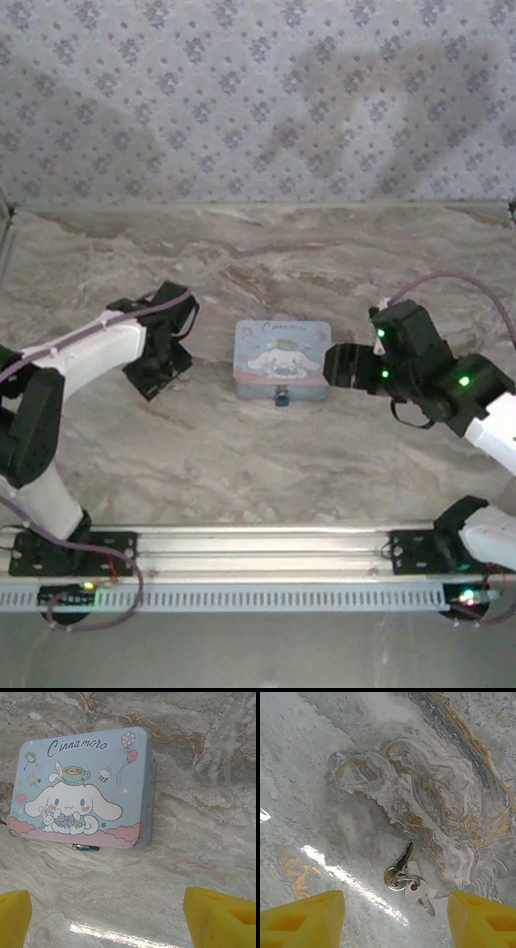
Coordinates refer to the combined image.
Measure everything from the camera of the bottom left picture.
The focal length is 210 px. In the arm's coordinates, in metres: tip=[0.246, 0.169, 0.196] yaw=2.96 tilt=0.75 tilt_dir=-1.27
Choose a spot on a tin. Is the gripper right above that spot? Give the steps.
Tin: at (88, 787)
Spot straight below the gripper: (166, 875)
Offset right in the image ≈ -0.065 m
Offset up in the image ≈ 0.099 m
Image right, in the arm's axes = (cos(yaw), sin(yaw)) = (cos(2.96), sin(2.96)) = (-0.984, 0.181)
Image up, in the arm's axes = (-sin(yaw), cos(yaw)) = (-0.181, -0.984)
Move = offset right * image right + offset up * image up = -0.065 * (-0.984, 0.181) + 0.099 * (-0.181, -0.984) = (0.046, -0.109) m
Goal = tip + move = (0.246, 0.169) + (0.046, -0.109) = (0.292, 0.060) m
Distance to move = sqrt(0.046^2 + (-0.109)^2) = 0.118 m
Lined up (within 0.02 m)? 0.118 >= 0.02, so no
